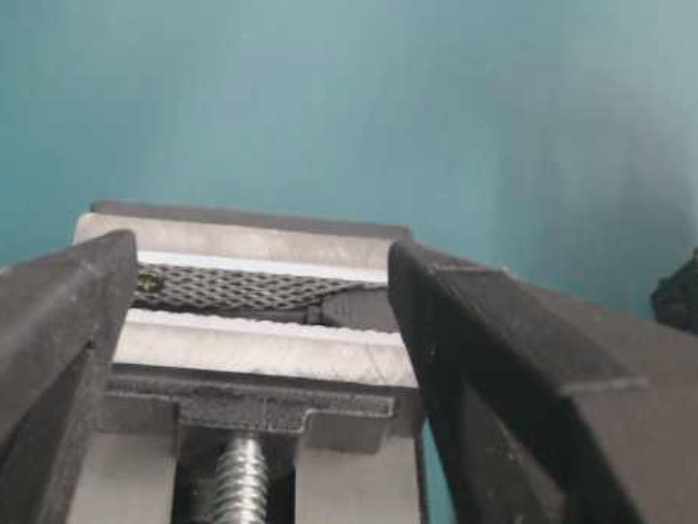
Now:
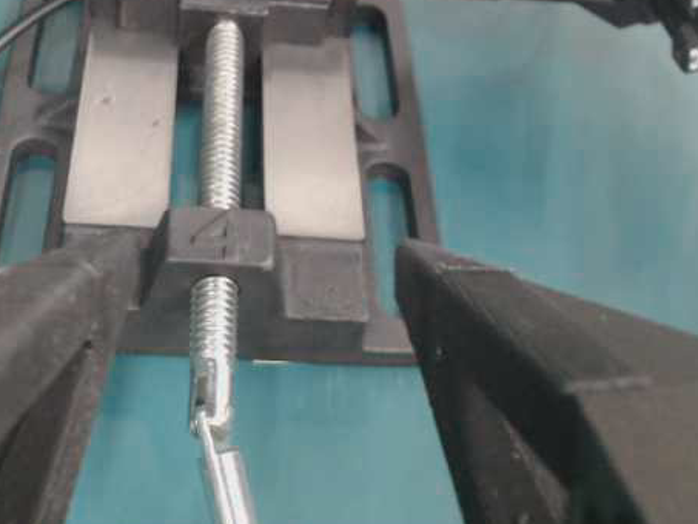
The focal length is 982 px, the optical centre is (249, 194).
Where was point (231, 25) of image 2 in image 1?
[252, 447]
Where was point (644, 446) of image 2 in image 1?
on the gripper
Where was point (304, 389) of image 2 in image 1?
out of view
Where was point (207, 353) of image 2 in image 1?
out of view
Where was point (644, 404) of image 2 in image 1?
on the gripper
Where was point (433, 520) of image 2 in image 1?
out of view
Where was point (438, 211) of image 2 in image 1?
out of view
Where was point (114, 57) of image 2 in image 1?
[85, 489]
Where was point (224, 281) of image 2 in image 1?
out of view
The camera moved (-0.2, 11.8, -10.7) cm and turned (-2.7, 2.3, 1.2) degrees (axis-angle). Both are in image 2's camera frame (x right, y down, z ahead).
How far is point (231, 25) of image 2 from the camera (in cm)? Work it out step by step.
Match in image 1: (252, 447)
Lens distortion: small
With the camera's turn undone = (252, 447) rotated by (2.7, -2.3, -1.2) degrees = (218, 399)
Shift in y = 399 − 25 = 374 px
Pixels from centre = 399 − 194 = 205 px
Depth = (focal length × move down − pixels from centre × move ahead) ÷ shift = (982 × 11.8 − 205 × (-10.7)) ÷ 374 = (11587.6 − (-2193.5)) ÷ 374 = 13781.1 ÷ 374 = 36.8 cm
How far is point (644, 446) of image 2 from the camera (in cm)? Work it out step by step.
Match in image 1: it moves with the camera, so can't triangulate
Depth ≈ 7.7 cm
